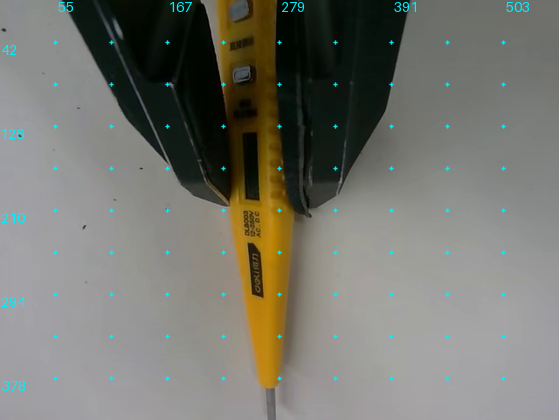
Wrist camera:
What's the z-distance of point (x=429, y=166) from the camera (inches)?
3.7 in
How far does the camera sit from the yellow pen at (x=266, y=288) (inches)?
4.0 in
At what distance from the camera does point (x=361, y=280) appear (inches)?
4.1 in
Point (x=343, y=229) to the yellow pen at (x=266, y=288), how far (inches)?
1.1 in
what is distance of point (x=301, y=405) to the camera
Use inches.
4.6 in
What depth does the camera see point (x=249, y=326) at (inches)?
4.1 in
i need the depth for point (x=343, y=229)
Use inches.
3.9 in
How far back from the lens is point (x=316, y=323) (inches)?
4.2 in
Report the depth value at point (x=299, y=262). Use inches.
4.0 in
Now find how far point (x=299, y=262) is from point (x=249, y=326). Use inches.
1.0 in
